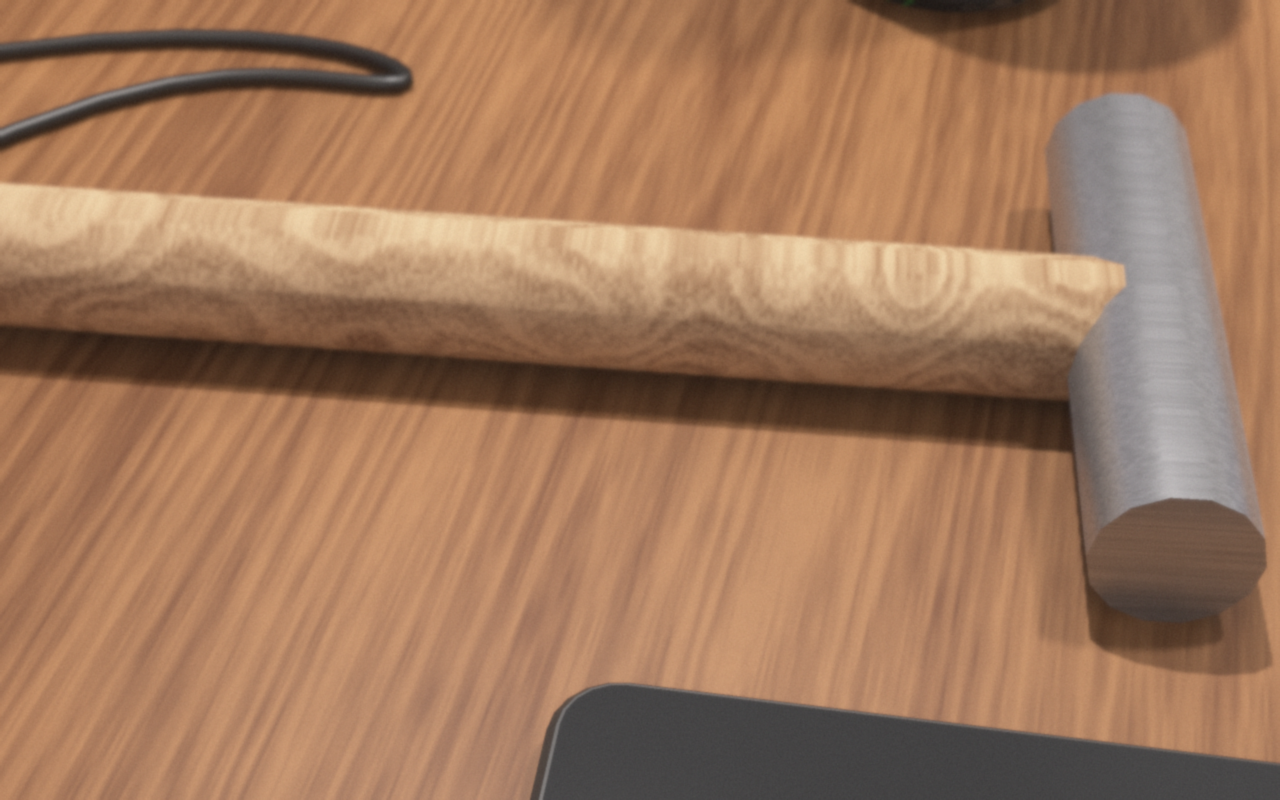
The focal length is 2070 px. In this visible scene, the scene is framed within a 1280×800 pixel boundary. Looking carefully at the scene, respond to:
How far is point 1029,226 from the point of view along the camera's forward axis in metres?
0.40

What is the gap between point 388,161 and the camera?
413 millimetres

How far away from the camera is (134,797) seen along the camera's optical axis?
0.961 ft

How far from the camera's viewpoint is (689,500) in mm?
341

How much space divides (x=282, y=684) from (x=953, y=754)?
0.10 m

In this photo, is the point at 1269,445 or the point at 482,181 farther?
the point at 482,181

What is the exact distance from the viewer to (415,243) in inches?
13.82

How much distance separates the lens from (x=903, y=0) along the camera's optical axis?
18.02 inches

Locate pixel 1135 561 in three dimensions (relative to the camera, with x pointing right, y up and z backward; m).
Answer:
(0.075, -0.024, -0.314)

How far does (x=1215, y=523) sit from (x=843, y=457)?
0.219 ft

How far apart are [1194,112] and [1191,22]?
37 millimetres

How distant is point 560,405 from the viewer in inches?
14.10

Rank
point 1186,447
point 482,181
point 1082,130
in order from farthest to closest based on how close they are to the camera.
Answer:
point 482,181
point 1082,130
point 1186,447

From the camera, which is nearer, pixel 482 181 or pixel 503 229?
pixel 503 229

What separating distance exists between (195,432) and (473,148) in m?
0.10

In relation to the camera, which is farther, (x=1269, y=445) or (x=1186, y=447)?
(x=1269, y=445)

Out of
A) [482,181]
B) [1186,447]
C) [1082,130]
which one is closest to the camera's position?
[1186,447]

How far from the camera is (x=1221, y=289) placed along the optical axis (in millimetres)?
386

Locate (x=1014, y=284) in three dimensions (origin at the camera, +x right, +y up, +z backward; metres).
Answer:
(0.062, 0.019, -0.345)

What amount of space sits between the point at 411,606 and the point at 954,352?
100 millimetres

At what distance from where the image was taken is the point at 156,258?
352 mm

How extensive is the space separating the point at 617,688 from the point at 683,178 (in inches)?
5.54

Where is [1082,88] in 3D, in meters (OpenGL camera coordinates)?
(0.093, 0.066, -0.438)
